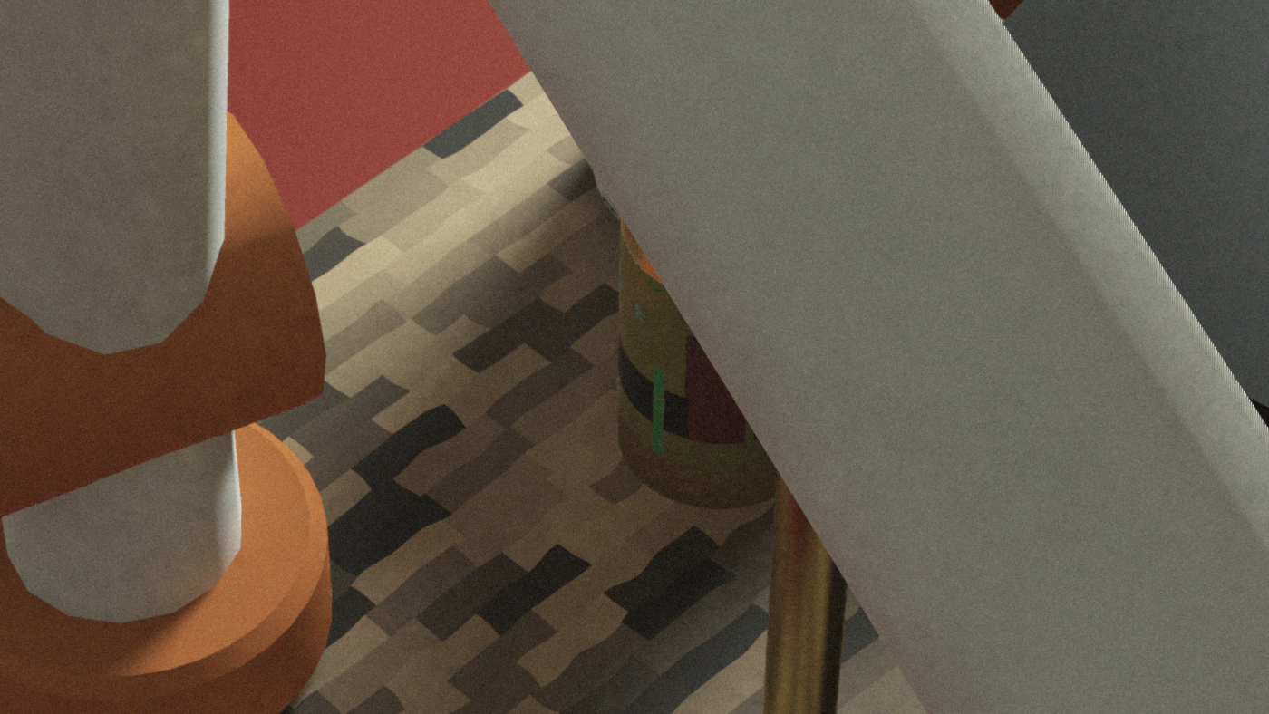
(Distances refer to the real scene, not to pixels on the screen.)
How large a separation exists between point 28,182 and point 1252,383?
25.3 centimetres

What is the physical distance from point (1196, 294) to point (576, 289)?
339 mm

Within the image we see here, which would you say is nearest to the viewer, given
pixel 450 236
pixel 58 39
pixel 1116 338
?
pixel 1116 338

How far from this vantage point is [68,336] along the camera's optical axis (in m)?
0.821

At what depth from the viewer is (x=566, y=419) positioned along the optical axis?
991 millimetres

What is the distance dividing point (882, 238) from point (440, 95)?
4.929 ft

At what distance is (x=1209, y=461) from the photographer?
18.54 inches

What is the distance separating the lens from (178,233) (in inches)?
31.59

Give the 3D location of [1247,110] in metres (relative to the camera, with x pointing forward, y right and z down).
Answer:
(0.739, 0.118, -0.048)

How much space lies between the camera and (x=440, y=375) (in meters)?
1.001

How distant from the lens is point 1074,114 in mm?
738

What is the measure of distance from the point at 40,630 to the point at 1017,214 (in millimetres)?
464

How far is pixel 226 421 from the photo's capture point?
85.5cm

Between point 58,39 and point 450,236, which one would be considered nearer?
point 58,39

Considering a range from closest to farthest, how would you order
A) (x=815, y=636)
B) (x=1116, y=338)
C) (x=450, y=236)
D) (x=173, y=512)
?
(x=1116, y=338)
(x=815, y=636)
(x=173, y=512)
(x=450, y=236)

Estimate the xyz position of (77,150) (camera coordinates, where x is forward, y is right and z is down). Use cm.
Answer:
(76.5, -11.1, -4.1)

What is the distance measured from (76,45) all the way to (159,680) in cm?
20.3

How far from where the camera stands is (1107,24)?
756 millimetres

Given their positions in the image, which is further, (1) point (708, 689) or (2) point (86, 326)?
(1) point (708, 689)

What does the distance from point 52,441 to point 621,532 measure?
185 millimetres

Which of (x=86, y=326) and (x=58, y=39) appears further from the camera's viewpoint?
(x=86, y=326)

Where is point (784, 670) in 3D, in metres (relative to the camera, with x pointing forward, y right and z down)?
(0.814, 0.032, 0.067)

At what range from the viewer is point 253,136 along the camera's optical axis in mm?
1946
